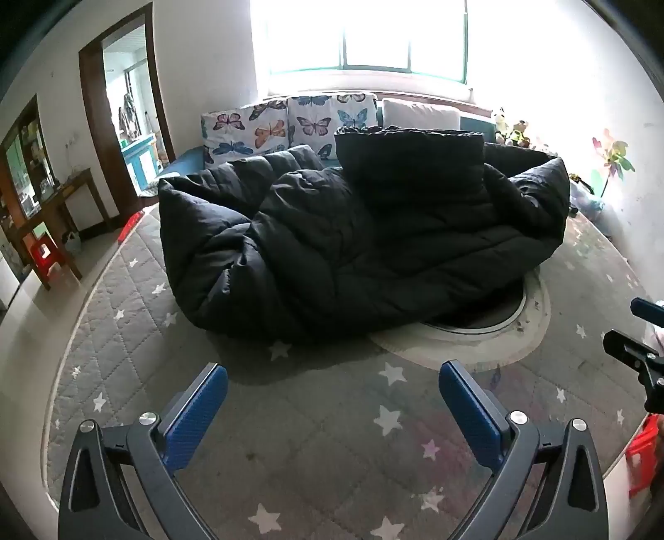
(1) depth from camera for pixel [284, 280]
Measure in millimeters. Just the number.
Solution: 241
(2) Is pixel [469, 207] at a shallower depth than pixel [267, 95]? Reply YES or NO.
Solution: YES
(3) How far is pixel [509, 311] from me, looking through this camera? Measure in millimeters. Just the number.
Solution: 300
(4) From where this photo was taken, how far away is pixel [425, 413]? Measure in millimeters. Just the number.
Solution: 230
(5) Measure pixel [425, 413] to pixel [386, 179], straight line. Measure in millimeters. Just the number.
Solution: 273
